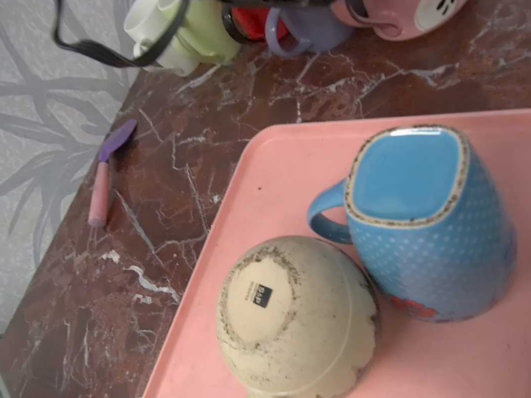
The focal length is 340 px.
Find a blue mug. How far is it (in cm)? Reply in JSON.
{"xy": [431, 251], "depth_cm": 14.9}
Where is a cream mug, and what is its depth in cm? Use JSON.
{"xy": [290, 324], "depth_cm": 17.7}
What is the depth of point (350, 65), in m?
0.34
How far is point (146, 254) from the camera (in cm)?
43.1
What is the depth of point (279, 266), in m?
0.19
